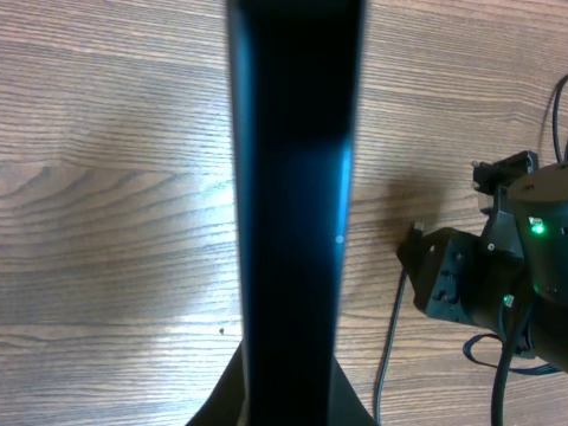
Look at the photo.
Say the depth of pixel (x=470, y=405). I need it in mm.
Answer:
about 411 millimeters
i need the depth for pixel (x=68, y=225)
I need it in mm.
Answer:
about 299 millimeters
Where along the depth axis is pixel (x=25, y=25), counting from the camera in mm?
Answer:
about 285 millimeters
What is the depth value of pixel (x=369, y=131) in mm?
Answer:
about 363 millimeters
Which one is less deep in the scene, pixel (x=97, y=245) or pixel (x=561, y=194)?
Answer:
pixel (x=561, y=194)
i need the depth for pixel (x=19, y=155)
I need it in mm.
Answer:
about 288 millimeters
